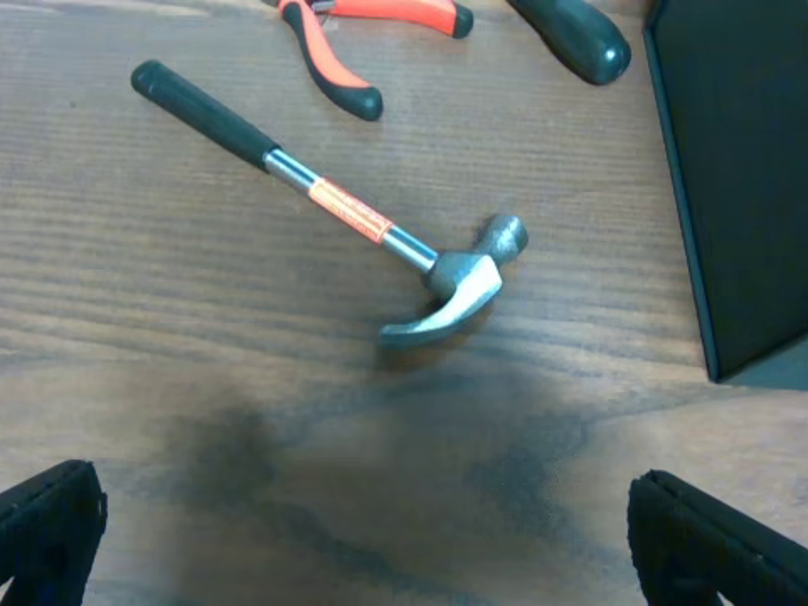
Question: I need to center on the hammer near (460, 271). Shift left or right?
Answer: Right.

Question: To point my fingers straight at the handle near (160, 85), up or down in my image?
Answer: Up.

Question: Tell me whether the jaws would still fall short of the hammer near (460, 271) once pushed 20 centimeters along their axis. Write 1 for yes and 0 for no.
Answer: 0

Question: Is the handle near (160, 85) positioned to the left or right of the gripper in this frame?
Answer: Left.

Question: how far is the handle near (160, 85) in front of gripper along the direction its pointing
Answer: Approx. 18.0 centimeters.

